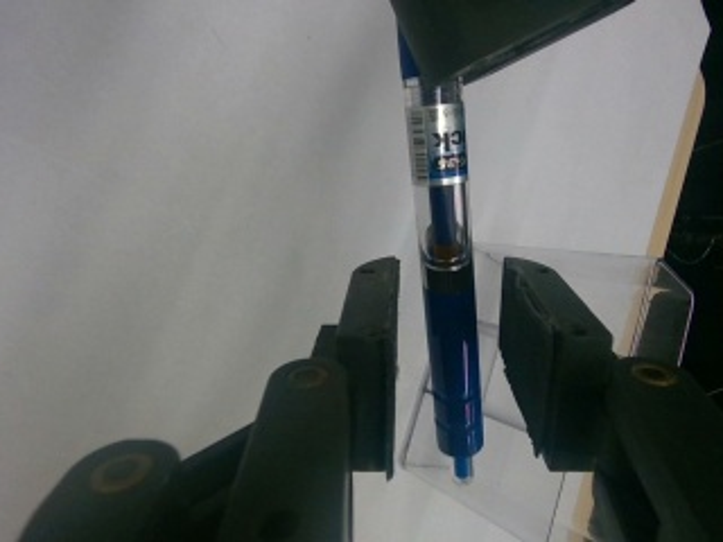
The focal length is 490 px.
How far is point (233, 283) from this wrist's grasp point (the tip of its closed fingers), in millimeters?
99

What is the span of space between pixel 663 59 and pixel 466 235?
0.432 meters

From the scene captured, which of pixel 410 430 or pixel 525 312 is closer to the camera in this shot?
pixel 525 312

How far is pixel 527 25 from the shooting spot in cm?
7.5

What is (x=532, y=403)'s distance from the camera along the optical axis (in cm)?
8.2

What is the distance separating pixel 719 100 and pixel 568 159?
52.90 inches

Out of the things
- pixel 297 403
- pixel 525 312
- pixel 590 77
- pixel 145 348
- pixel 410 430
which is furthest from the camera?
pixel 590 77

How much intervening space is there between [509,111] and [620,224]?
0.577ft

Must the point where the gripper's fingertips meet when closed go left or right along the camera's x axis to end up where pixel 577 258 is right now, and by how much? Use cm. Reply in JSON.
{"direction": "right", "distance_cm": 7.8}

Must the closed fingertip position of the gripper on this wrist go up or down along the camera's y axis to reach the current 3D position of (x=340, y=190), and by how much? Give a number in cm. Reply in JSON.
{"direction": "up", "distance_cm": 4.0}

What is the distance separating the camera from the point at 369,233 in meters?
0.222

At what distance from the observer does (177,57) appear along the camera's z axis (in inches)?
6.47

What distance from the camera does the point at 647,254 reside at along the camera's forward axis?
0.467 m

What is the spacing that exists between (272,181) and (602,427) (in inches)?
5.89

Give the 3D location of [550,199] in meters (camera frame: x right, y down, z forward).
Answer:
(0.124, -0.047, 0.314)

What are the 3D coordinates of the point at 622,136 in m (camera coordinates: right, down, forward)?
(0.205, -0.106, 0.368)

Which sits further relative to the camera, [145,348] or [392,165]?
[392,165]

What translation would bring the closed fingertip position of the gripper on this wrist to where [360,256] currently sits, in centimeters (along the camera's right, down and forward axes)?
(-1.9, -1.3, 11.0)

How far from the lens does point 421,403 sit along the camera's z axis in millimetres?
255

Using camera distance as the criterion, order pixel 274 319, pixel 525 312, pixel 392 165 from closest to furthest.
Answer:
pixel 525 312
pixel 274 319
pixel 392 165

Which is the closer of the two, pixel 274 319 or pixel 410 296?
pixel 274 319

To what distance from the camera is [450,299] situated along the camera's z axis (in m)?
0.086

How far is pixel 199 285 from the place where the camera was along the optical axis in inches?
7.04

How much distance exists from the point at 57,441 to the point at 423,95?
0.150 meters

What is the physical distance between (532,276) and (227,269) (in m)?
0.124

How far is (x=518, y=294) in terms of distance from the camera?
8.9cm

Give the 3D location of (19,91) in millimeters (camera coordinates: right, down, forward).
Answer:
(-92, -49, 141)
